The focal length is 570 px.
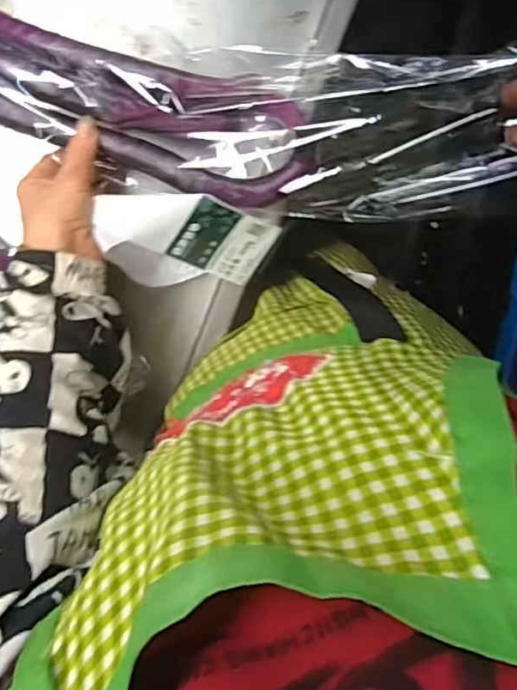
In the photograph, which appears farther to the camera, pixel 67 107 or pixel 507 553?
pixel 67 107

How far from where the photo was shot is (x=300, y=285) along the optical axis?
534 millimetres

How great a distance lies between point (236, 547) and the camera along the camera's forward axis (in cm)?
21.8

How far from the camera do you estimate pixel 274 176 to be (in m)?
0.431

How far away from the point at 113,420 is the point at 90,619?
222 millimetres

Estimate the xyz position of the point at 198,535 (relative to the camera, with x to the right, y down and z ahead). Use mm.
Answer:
(-24, 64, 230)

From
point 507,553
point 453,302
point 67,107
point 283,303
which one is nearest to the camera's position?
point 507,553

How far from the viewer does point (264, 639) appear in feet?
0.760

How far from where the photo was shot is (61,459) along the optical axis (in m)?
0.376

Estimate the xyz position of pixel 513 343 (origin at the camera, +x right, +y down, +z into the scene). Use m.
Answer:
(0.316, -0.018, 0.767)

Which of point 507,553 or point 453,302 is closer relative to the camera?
point 507,553

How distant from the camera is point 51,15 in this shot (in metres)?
0.425

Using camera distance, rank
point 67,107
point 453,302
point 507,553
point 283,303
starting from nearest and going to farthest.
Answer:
point 507,553, point 67,107, point 283,303, point 453,302

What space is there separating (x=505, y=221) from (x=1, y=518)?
30.23 inches

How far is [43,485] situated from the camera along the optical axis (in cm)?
36.5

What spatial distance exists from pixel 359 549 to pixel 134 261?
0.307 m

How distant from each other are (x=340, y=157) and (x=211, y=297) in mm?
164

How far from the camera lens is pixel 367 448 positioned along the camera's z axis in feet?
0.867

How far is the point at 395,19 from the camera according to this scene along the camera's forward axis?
872 millimetres

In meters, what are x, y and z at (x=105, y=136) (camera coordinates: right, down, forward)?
(-0.125, -0.170, 0.423)

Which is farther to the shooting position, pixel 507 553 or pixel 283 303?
pixel 283 303

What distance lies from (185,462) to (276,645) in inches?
3.17

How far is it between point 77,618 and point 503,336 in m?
0.674
